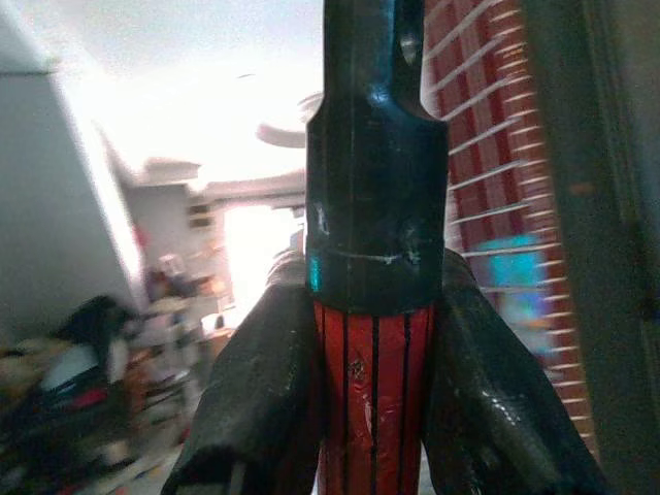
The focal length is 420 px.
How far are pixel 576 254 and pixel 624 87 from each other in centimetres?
21.2

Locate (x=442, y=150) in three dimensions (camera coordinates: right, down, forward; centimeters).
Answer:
(1.6, -1.4, 6.1)

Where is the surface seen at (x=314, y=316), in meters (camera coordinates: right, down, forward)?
(-0.003, 0.012, 0.069)

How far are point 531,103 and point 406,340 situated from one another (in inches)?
21.67

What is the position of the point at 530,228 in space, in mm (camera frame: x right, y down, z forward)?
(247, -19, 526)

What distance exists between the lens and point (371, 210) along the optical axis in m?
0.061

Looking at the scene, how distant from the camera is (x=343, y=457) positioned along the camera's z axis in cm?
7.5

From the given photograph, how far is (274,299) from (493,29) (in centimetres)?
59.5

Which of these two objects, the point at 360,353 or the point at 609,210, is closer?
the point at 360,353

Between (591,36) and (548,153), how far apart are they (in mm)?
150

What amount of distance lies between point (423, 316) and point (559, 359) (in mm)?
517

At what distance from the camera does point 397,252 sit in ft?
0.204

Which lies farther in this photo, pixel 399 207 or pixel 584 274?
pixel 584 274

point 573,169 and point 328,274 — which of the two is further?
point 573,169

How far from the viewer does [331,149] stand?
6.0 cm

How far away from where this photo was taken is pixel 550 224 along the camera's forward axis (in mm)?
505

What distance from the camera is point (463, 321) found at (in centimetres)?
6.5

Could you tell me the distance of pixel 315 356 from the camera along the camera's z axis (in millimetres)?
66

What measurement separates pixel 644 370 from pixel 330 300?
1.976 ft

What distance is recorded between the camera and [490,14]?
0.543m

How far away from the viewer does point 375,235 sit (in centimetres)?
6.1
